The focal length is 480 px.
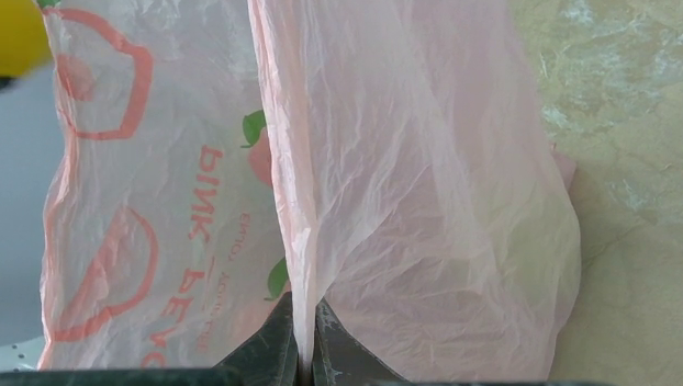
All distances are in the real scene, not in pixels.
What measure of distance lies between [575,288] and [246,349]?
0.259 metres

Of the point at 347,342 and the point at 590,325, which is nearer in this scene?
the point at 347,342

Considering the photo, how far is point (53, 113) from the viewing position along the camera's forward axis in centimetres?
67.8

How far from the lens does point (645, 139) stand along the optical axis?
29.2 centimetres

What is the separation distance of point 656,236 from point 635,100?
8.4 centimetres

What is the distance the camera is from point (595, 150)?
0.309 meters

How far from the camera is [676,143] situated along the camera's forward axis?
0.280 meters

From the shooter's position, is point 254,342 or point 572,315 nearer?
point 254,342

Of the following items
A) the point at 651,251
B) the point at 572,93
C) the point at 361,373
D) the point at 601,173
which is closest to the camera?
the point at 361,373

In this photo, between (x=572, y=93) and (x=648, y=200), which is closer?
(x=648, y=200)

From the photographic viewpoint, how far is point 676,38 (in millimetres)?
292

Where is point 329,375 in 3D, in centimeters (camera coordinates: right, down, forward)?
(-0.2, 3.1, 7.9)

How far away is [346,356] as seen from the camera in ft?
0.291

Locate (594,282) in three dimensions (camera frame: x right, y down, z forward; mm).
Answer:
(152, 54, 292)

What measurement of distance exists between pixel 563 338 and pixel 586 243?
60 mm

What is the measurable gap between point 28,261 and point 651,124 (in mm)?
821

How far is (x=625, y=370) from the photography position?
270mm

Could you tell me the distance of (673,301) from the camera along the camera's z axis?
26.3 centimetres

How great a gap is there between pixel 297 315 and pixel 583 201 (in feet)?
0.840

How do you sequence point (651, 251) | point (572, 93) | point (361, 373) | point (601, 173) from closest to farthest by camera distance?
point (361, 373) < point (651, 251) < point (601, 173) < point (572, 93)

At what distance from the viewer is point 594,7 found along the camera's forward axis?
0.330 metres

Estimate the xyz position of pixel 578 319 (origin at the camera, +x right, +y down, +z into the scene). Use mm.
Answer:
(143, 77, 293)

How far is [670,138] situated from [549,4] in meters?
0.131
